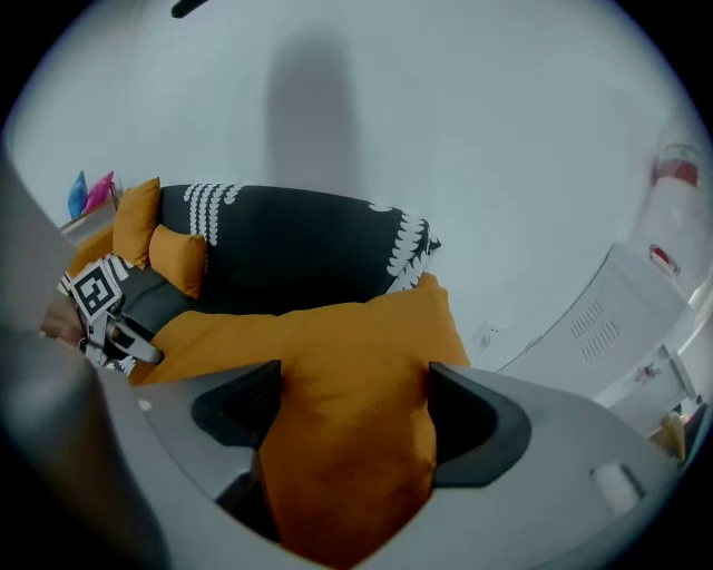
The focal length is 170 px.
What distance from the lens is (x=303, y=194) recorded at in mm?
343

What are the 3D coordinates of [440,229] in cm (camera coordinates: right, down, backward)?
(18.6, -12.0, -34.0)

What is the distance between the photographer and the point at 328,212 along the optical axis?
13.31 inches

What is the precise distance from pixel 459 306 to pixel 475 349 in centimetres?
19.4

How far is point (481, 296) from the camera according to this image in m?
0.39

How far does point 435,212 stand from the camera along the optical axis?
1.058 ft

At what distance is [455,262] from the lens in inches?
14.49

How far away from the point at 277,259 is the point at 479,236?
468mm

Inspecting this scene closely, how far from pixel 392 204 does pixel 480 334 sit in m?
0.46

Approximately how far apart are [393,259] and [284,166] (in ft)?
1.14

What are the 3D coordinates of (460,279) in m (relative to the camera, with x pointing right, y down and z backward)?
(0.262, -0.010, -0.385)

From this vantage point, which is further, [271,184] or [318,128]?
[271,184]

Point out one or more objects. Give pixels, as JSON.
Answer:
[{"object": "cushion", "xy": [358, 379]}]

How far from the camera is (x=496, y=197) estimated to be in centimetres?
26.2

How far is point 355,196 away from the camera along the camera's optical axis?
0.35m

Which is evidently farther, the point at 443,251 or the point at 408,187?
the point at 443,251

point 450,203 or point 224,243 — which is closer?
point 450,203

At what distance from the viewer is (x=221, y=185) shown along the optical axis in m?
0.39
